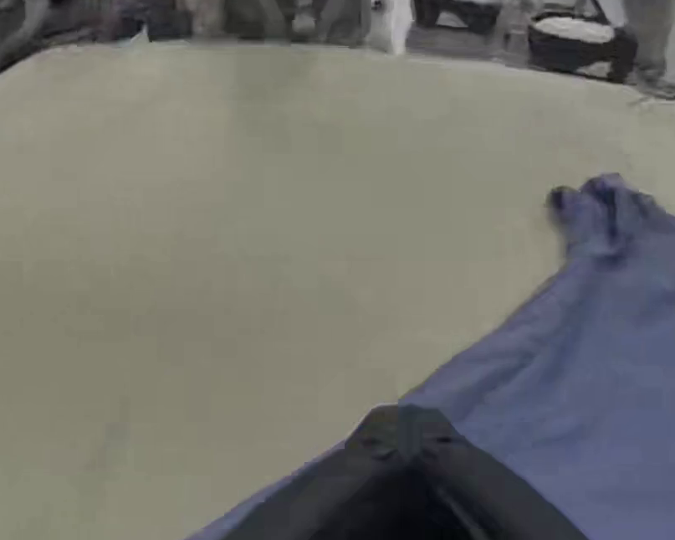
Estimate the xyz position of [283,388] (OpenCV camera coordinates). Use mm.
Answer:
(-37, 79, 316)

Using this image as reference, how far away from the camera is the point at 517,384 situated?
1.014 ft

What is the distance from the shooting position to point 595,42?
233.2cm

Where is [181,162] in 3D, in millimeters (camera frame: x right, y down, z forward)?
(-189, -124, 544)

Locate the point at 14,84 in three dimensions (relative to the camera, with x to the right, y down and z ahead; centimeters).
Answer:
(-66.0, -34.1, 77.3)

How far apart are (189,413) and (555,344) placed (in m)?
0.265

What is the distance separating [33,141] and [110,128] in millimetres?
120

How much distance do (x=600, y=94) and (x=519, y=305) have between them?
73.1cm

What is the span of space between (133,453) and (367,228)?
0.945 ft

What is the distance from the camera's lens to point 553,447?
0.273m

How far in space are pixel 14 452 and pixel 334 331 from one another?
0.802ft

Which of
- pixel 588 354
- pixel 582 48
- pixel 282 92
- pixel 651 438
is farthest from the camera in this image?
pixel 582 48

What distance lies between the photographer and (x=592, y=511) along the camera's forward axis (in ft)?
0.775

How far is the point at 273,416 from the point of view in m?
0.298

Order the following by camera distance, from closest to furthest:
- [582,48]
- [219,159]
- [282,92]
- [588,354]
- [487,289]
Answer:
[588,354], [487,289], [219,159], [282,92], [582,48]

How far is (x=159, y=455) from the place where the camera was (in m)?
0.270

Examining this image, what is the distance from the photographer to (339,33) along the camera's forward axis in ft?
3.663

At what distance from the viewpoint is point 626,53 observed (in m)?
2.331

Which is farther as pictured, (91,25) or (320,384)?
(91,25)

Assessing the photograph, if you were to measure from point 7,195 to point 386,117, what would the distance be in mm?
517

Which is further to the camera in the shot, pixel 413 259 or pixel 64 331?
pixel 413 259

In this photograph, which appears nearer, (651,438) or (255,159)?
(651,438)

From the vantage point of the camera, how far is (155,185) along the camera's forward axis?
0.500 m
